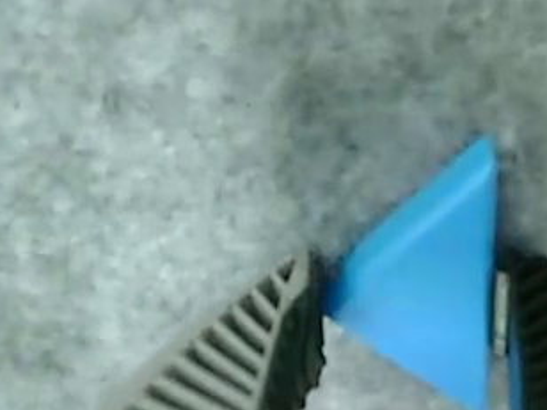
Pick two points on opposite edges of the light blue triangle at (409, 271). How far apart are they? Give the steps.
Actual size ≈ 2.2 cm
Edges: (336, 268), (493, 276)
Size in pixels = √((493 − 336)² + (276 − 268)²) = 157 px
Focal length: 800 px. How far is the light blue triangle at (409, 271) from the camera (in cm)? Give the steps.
Depth = focal length × actual size / size in pixels = 800 × 2.2 / 157 = 11.2 cm
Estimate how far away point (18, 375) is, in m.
0.12
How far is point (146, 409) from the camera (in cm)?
9.0
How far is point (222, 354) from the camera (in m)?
0.10
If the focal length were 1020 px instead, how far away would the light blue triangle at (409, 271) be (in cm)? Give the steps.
Depth = focal length × actual size / size in pixels = 1020 × 2.2 / 157 = 14.3 cm
